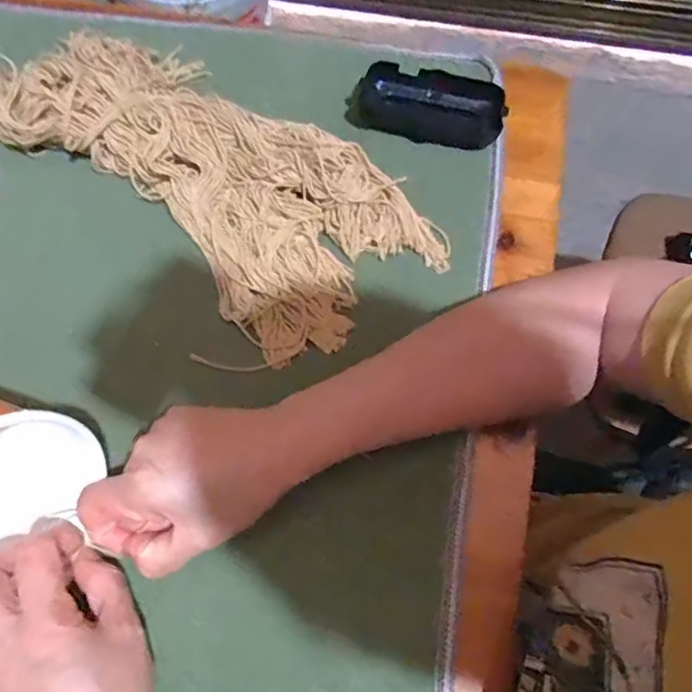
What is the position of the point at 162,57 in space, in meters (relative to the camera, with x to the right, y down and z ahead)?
(-0.159, -0.249, 0.494)

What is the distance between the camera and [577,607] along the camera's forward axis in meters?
0.278

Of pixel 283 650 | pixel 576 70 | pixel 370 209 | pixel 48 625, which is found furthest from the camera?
pixel 576 70

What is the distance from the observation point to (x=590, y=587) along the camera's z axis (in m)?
0.277

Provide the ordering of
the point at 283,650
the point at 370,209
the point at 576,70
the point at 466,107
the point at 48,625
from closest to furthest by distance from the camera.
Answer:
the point at 48,625
the point at 283,650
the point at 370,209
the point at 466,107
the point at 576,70

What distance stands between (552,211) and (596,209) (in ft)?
3.229

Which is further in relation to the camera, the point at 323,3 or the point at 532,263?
the point at 323,3

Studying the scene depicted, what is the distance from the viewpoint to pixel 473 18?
5.052ft

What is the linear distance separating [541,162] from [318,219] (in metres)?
0.189

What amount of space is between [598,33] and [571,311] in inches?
59.93

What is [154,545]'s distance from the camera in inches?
12.11

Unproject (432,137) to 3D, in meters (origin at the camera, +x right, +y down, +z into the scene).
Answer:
(0.069, -0.167, 0.462)

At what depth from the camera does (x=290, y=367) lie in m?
0.387

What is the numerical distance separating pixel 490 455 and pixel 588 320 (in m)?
0.100

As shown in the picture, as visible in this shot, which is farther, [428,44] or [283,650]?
[428,44]

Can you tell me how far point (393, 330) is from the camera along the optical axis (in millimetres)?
396

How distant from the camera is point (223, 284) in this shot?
0.404 metres

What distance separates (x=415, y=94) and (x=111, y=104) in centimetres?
23.7

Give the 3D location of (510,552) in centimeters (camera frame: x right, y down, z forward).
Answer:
(9.6, 12.1, 34.3)

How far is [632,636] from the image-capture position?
0.260m

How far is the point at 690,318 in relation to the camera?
0.291 metres

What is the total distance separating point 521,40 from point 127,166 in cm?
140.8

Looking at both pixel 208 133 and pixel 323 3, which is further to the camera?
pixel 323 3
